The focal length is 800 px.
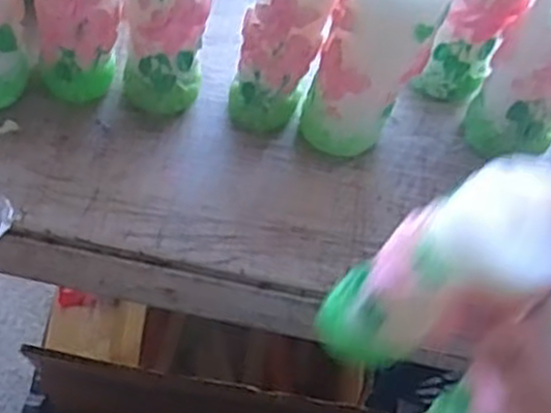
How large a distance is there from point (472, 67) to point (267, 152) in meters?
0.11

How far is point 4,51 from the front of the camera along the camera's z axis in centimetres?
38.5

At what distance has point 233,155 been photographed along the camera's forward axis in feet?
1.37

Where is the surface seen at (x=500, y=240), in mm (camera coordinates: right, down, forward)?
(64, 11, 253)

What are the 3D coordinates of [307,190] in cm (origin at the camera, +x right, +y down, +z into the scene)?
(1.4, -0.7, 41.1)

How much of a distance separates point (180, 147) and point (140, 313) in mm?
205

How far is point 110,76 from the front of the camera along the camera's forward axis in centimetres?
42.2

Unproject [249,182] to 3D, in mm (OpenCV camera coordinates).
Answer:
(-15, -12, 409)

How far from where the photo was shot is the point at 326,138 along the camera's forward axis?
16.23 inches

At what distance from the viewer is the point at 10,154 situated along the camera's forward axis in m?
0.39

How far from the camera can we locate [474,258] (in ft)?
0.83

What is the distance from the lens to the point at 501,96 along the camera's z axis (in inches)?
16.20

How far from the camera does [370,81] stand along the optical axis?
0.38 metres

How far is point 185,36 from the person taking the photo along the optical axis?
382mm

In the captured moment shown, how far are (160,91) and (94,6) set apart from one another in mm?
57

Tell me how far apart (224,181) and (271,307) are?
0.07m
